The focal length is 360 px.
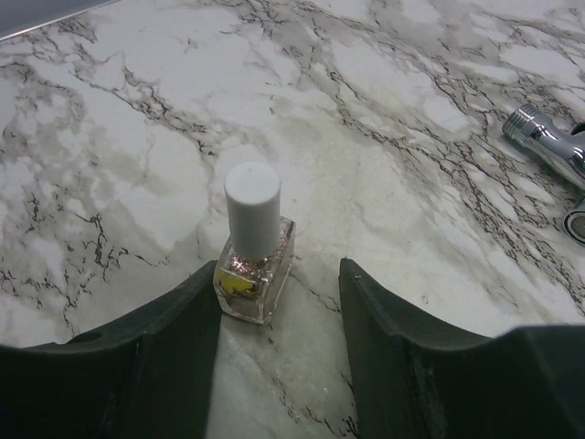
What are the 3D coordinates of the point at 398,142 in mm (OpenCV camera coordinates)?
(60, -45, 205)

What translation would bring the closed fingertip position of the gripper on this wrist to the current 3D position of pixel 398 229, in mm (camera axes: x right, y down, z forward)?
(56, -16, 24)

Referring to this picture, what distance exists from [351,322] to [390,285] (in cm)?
4.3

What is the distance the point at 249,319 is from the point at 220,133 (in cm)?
11.1

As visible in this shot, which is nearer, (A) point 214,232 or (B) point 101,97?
(A) point 214,232

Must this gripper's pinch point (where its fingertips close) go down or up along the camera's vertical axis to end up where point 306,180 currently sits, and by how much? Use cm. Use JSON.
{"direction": "up", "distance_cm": 4.1}

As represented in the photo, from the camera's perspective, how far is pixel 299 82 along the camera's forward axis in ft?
0.759

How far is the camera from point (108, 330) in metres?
0.081

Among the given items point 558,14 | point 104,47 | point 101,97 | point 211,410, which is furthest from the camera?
point 558,14

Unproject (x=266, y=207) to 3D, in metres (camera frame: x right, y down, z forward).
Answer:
(-0.008, -0.004, 0.095)

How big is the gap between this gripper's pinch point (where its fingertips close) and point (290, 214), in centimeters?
3.5

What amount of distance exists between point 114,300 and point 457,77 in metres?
0.245

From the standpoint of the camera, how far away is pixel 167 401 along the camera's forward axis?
0.284 ft

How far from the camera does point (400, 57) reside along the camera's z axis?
0.827 feet

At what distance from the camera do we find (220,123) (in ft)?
0.682

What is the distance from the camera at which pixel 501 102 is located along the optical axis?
0.751ft

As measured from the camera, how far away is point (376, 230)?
172 mm

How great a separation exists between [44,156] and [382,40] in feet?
0.764

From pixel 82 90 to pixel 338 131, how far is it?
0.160m

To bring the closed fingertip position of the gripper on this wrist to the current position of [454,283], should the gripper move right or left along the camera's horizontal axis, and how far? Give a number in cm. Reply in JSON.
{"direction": "right", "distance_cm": 7.7}

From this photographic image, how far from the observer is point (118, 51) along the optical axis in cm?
24.2

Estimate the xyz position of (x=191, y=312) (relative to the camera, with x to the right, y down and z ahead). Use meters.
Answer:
(-0.031, 0.027, 0.108)

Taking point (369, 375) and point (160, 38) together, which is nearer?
point (369, 375)

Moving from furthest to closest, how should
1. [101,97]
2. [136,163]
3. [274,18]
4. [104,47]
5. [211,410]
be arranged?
[274,18], [104,47], [101,97], [136,163], [211,410]

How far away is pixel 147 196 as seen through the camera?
0.583 ft

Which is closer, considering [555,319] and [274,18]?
[555,319]

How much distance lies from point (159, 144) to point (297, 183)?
0.080 meters
